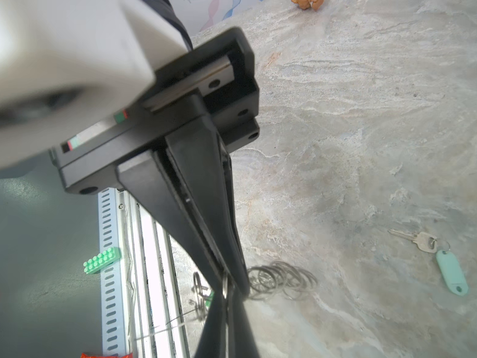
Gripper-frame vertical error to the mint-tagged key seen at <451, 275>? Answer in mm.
124 millimeters down
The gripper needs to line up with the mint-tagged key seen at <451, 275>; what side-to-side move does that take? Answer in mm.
279 millimeters right
